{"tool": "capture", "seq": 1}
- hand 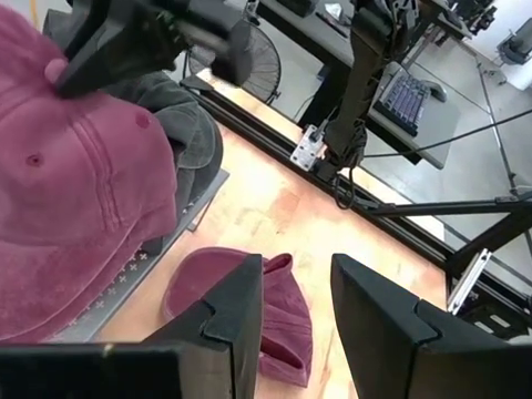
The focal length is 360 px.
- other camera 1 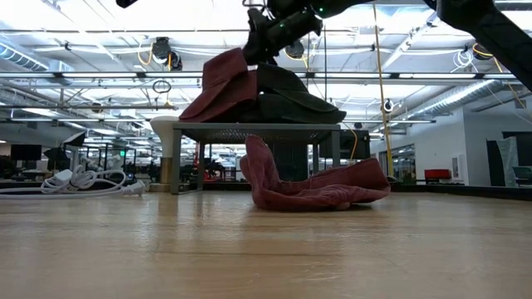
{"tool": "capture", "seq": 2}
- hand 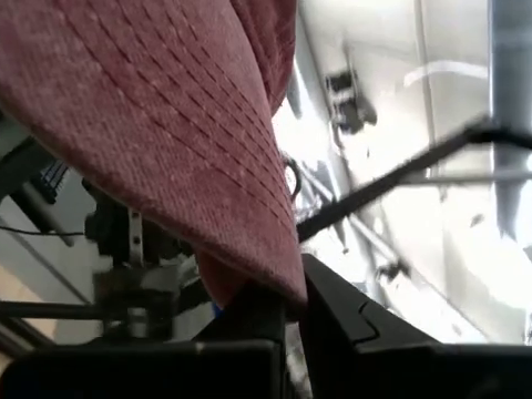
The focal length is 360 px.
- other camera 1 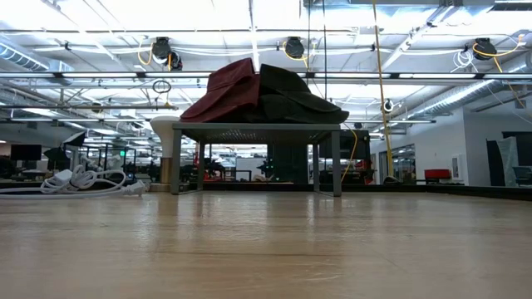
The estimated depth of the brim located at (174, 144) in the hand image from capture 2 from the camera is 7.6 centimeters.
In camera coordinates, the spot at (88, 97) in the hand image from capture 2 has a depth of 6.6 centimeters.
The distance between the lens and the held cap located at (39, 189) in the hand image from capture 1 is 22.0 centimeters.
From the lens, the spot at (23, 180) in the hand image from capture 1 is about 21.4 centimeters away.
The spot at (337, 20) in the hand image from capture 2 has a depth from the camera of 370.1 centimeters.
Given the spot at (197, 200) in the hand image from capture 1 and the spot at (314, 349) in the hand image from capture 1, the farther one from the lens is the spot at (314, 349) in the hand image from capture 1.
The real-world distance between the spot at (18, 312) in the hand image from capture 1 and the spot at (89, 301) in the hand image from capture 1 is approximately 6.1 centimeters.
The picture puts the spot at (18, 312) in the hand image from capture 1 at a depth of 24.1 centimeters.
